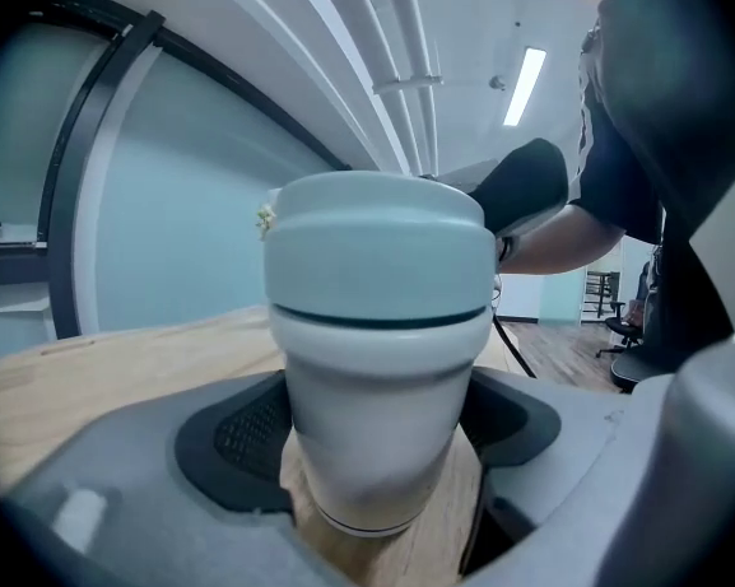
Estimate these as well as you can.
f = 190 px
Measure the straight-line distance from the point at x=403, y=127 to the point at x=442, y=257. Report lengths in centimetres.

About 174.3cm.

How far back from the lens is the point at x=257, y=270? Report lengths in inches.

About 38.1in.

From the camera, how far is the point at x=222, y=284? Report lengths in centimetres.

About 77.9cm.

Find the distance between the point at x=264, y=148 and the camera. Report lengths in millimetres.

About 832mm.

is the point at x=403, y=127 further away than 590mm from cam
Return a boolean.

True

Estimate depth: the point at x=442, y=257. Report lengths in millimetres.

About 40mm.

